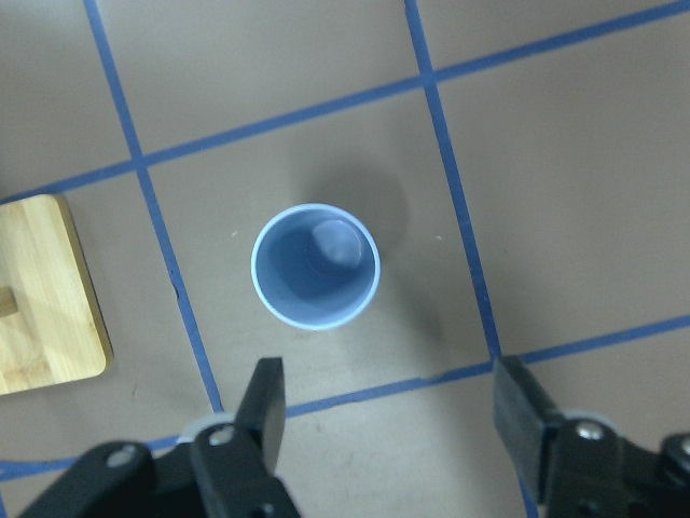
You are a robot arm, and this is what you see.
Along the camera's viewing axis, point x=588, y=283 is 39.8 cm out.
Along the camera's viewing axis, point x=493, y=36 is 37.7 cm out.
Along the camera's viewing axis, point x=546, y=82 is 37.9 cm out.
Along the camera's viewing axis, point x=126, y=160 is 41.0 cm out.
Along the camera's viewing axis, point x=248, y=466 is 9.2 cm out.
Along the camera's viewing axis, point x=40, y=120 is 41.0 cm out.
